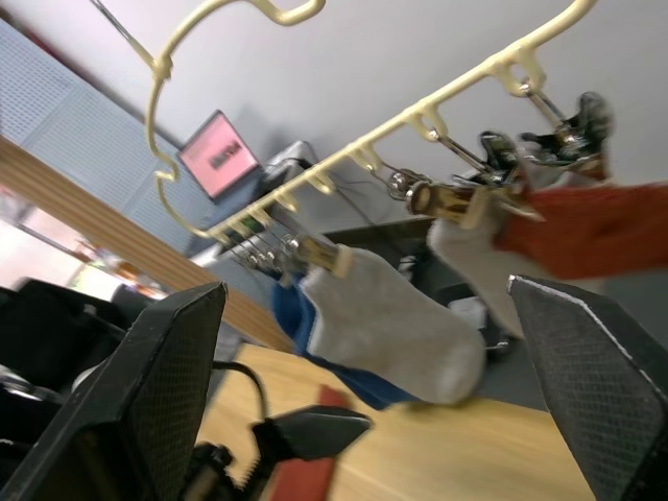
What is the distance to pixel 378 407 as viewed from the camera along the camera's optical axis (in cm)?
34.5

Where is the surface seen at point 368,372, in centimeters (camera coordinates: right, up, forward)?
(2.9, -10.1, 33.0)

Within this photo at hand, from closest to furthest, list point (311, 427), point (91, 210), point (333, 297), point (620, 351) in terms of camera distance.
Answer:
point (620, 351) < point (311, 427) < point (333, 297) < point (91, 210)

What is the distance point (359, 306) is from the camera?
0.306 metres

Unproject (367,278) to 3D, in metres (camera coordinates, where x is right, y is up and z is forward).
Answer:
(0.026, -0.023, 0.304)

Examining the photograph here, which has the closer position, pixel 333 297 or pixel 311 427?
pixel 311 427

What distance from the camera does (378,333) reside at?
1.046 ft

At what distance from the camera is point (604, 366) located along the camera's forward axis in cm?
7.0

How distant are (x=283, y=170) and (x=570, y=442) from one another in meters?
1.192

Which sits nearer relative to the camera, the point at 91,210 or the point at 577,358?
the point at 577,358

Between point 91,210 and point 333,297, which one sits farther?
point 91,210

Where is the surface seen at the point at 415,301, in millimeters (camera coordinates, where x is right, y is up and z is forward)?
(65, -42, 324)

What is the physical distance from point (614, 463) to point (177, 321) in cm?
7.9

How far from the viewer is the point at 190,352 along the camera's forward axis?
80mm

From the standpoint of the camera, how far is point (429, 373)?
0.344 meters

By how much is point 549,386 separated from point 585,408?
1.1cm

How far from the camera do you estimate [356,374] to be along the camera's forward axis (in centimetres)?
32.9

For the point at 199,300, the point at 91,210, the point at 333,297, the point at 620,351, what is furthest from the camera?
the point at 91,210

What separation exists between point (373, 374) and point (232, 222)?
164 mm

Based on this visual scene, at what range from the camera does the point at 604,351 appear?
0.228 feet

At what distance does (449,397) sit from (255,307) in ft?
1.142

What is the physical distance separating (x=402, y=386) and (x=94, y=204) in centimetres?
42.9

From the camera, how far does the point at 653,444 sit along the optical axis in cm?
6.0
